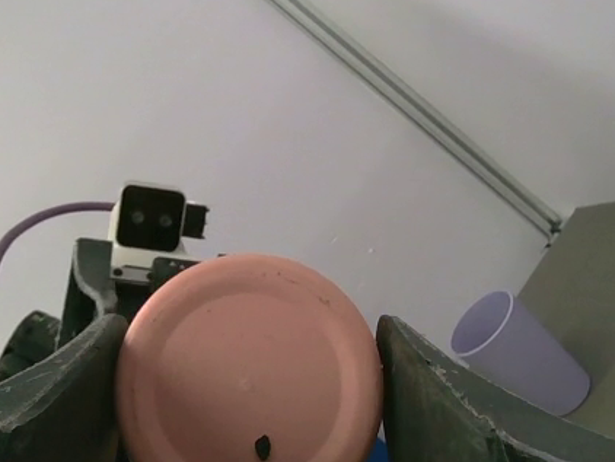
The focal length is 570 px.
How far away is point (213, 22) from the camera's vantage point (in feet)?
2.800

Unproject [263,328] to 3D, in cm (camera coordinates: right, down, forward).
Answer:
(-1.0, 2.1, 12.1)

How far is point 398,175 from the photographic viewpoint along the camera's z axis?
89.9cm

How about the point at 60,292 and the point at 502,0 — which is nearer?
the point at 502,0

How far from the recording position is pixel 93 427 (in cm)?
10.3

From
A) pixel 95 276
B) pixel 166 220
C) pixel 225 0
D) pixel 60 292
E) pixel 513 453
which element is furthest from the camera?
pixel 225 0

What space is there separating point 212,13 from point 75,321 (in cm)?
67.4

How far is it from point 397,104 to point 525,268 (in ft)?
1.098

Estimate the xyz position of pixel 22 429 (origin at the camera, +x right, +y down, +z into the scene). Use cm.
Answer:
(-3.9, 2.7, 7.4)

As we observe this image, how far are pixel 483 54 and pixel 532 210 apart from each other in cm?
30.7

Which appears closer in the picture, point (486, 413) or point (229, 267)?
point (486, 413)

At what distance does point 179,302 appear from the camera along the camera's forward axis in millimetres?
120

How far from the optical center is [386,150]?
2.947ft

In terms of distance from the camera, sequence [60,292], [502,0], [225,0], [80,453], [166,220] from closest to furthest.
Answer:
[80,453], [166,220], [502,0], [60,292], [225,0]

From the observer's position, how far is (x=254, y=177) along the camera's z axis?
0.850 meters

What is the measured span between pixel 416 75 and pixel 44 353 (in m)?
0.675

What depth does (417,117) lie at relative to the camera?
2.941 feet

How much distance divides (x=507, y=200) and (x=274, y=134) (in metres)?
0.385

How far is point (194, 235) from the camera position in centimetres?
37.4

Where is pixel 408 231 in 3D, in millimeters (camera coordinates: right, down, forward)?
(155, 1, 897)

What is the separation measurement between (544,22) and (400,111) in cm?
30.1

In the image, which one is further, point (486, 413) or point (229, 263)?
point (229, 263)

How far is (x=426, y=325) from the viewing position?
89.2 cm
